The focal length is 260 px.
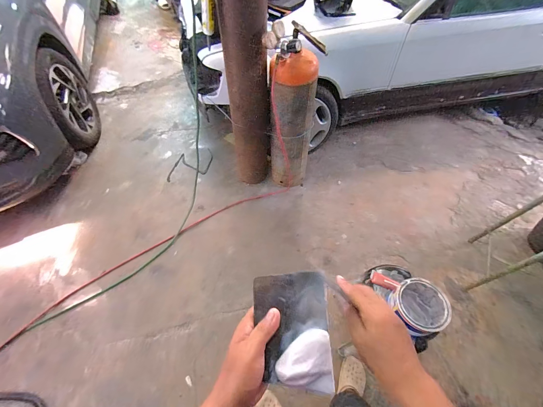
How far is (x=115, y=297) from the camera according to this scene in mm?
1499

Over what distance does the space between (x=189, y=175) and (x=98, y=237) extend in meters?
0.740

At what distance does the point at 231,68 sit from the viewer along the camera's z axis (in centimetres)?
127.4

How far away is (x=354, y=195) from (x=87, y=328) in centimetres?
175.4

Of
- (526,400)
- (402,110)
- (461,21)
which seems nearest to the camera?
(526,400)

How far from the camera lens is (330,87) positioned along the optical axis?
172.2 cm

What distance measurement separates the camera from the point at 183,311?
4.729 ft

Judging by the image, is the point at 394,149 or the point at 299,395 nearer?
the point at 299,395

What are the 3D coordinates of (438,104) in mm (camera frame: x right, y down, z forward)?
(1316, -781, 2035)

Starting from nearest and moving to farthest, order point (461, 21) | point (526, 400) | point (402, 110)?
1. point (526, 400)
2. point (461, 21)
3. point (402, 110)

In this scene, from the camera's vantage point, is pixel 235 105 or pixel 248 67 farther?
pixel 235 105

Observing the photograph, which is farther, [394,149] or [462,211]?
[394,149]

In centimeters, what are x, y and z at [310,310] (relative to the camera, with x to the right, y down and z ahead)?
(5.0, 13.8, 33.2)

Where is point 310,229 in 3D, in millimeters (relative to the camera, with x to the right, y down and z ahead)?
(257, 173, 1715)

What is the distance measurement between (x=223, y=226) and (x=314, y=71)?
1.072 metres

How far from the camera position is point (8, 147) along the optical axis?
5.020 feet

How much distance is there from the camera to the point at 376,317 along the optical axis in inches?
14.19

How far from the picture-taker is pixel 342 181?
185.7 cm

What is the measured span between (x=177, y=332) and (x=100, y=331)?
16.10 inches

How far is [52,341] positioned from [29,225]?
2.773 feet

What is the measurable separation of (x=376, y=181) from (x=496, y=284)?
905mm

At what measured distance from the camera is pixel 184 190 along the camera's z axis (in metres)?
1.911

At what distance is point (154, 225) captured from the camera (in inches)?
68.85
